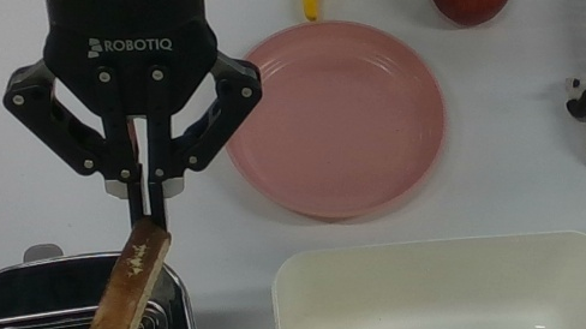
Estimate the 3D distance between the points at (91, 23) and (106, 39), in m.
0.009
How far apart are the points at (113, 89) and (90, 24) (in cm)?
4.3
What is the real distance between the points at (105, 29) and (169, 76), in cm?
4.5
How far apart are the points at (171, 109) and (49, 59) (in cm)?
6.2
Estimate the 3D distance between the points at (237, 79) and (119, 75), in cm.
5.8
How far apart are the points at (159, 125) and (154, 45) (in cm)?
4.1
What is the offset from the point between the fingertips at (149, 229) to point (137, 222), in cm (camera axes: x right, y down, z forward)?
-0.4, -0.4, -1.6
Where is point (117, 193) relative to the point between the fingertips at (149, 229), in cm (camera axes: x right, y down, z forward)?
-1.3, -1.9, -2.3
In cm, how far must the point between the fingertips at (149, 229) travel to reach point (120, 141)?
6.8
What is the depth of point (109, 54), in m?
0.517
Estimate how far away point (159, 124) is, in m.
0.534
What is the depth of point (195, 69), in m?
0.526
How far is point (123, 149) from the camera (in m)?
0.545
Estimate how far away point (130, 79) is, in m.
0.525
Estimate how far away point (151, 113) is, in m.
0.530
